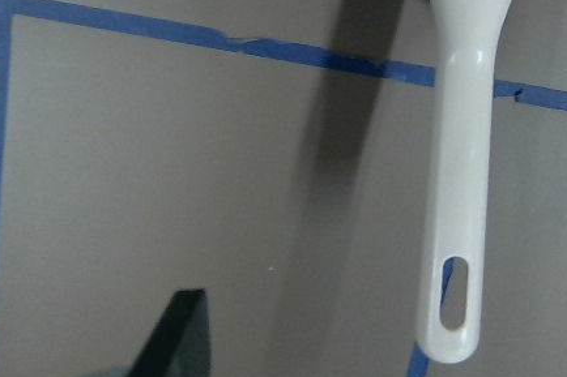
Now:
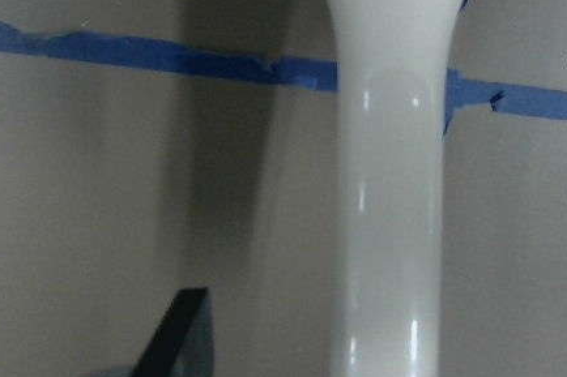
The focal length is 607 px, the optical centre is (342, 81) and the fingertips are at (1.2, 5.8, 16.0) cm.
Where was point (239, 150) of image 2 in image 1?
[353, 121]
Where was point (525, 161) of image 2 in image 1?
[536, 137]
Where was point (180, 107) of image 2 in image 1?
[320, 90]
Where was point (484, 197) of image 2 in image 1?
[508, 161]
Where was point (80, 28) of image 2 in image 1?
[266, 35]
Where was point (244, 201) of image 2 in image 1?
[352, 157]
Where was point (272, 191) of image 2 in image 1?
[371, 151]
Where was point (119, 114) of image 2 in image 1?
[281, 92]
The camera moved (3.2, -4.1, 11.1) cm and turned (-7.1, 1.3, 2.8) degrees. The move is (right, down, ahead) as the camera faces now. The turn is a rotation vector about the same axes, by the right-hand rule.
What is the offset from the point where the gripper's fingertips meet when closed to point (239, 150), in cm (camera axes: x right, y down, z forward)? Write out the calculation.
In image 1: (353, 121)
Lens distortion: small
Corrected for the turn = (353, 121) rotated by (7.1, -1.3, -2.8) degrees = (339, 45)
Disparity in y = 45 - 150 = -105 px
Pixels from centre = 45 - 81 = -36 px
Depth = (focal length × move down - pixels from centre × move ahead) / disparity = (607 × (-4.1) - (-36) × 11.1) / (-105) = (-2488.7 - (-399.6)) / (-105) = -2089.1 / (-105) = 19.9 cm
Right of the camera = (x - centre x) × depth / focal length = (239 - 342) × 19.9 / 607 = -3.4 cm
Down from the camera = (y - centre y) × depth / focal length = (150 - 81) × 19.9 / 607 = 2.3 cm
Offset = (right, down, depth) - fingertips = (-3.4, 2.3, 19.9) - (1.2, 5.8, 16.0) = (-4.6, -3.5, 3.9) cm
If I closed now, would that point be between the fingertips? no
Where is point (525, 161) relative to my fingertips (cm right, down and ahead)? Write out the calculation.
In image 1: (536, 137)
Lens distortion: small
Corrected for the turn = (536, 137) rotated by (7.1, -1.3, -2.8) degrees = (521, 52)
Disparity in y = 52 - 161 = -109 px
Pixels from centre = 52 - 81 = -29 px
Depth = (focal length × move down - pixels from centre × move ahead) / disparity = (607 × (-4.1) - (-29) × 11.1) / (-109) = (-2488.7 - (-321.9)) / (-109) = -2166.8 / (-109) = 19.9 cm
Right of the camera = (x - centre x) × depth / focal length = (525 - 342) × 19.9 / 607 = 6.0 cm
Down from the camera = (y - centre y) × depth / focal length = (161 - 81) × 19.9 / 607 = 2.6 cm
Offset = (right, down, depth) - fingertips = (6.0, 2.6, 19.9) - (1.2, 5.8, 16.0) = (4.8, -3.2, 3.9) cm
If I closed now, would that point be between the fingertips? no
